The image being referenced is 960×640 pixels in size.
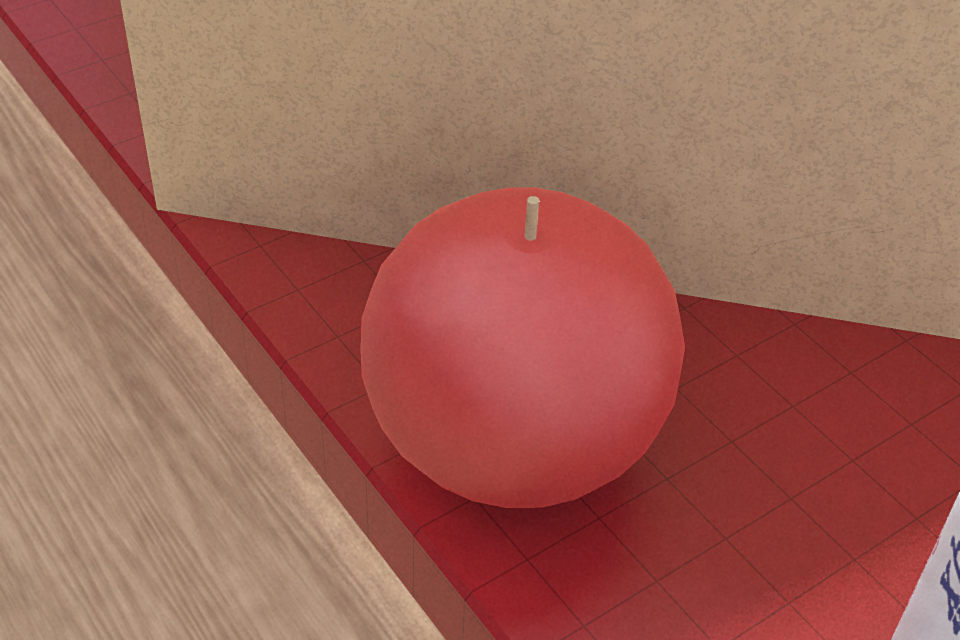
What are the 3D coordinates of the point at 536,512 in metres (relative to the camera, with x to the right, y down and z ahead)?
(0.013, 0.046, 0.328)

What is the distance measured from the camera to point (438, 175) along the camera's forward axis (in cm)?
36.9

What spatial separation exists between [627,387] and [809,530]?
0.07 m

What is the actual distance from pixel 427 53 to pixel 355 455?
3.98 inches

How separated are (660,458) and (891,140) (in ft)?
0.31

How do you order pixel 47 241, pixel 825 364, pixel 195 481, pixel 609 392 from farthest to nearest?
pixel 47 241 > pixel 195 481 > pixel 825 364 > pixel 609 392

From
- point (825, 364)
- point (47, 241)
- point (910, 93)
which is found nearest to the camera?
point (910, 93)

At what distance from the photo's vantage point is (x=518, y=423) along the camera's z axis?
285mm

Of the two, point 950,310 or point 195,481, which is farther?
point 195,481

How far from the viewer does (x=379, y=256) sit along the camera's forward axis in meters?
0.39

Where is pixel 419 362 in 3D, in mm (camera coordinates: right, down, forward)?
(-13, 9, 290)

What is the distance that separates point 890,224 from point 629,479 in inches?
3.70

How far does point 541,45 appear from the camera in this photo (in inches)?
13.15

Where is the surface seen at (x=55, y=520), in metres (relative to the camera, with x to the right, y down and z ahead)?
(-0.371, 0.175, 1.205)

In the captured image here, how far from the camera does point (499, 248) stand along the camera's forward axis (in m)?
0.29

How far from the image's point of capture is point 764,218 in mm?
358

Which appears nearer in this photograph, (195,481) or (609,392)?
(609,392)

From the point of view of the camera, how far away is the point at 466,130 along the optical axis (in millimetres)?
357

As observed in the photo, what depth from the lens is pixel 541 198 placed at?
0.31 metres

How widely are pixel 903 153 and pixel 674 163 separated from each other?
56 millimetres

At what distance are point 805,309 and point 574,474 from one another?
0.11 m

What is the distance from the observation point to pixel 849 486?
337mm
